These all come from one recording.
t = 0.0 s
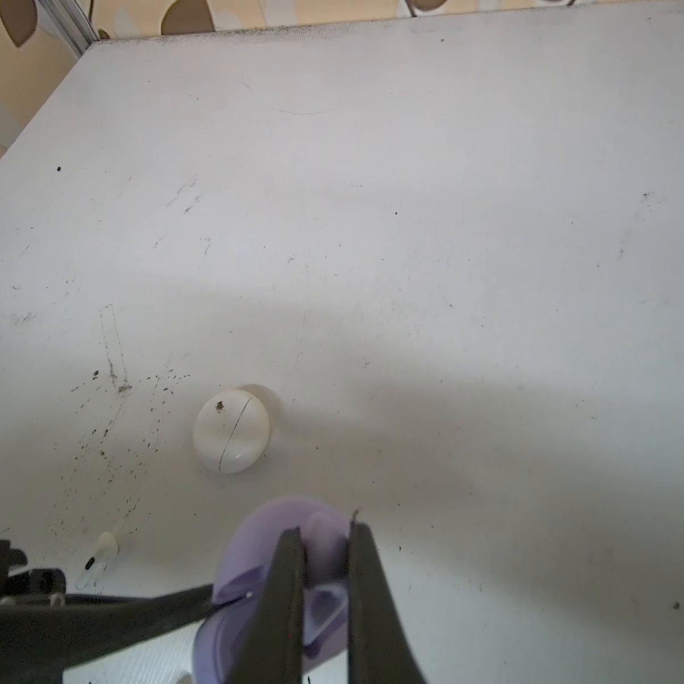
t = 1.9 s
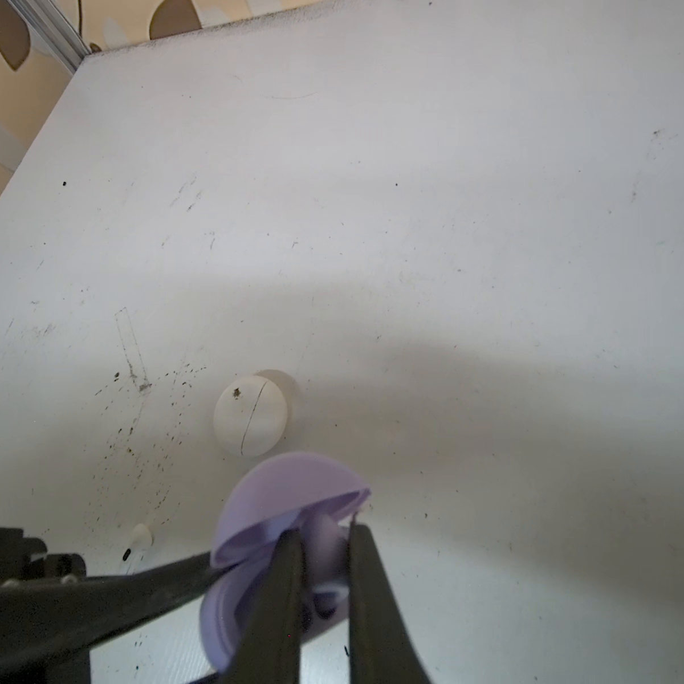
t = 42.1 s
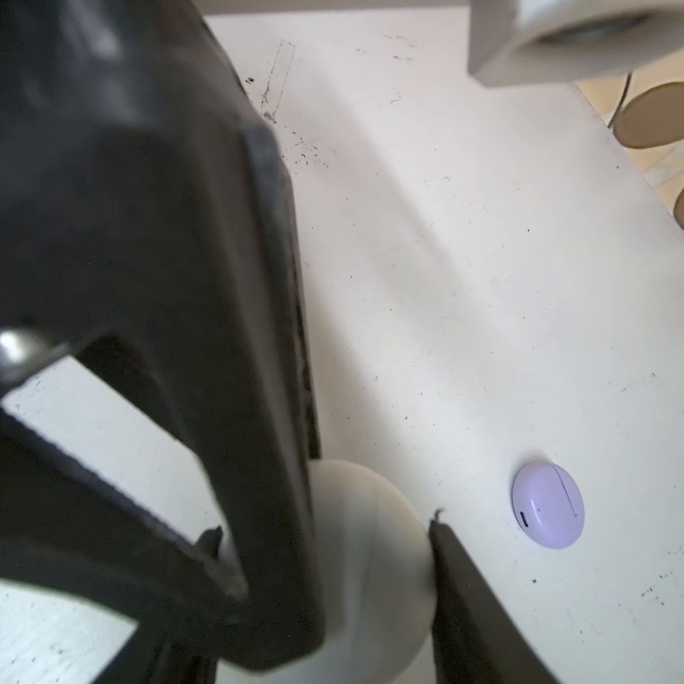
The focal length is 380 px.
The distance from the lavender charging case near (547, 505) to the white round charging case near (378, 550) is 218mm.
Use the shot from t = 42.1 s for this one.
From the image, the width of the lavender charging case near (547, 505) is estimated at 47mm.
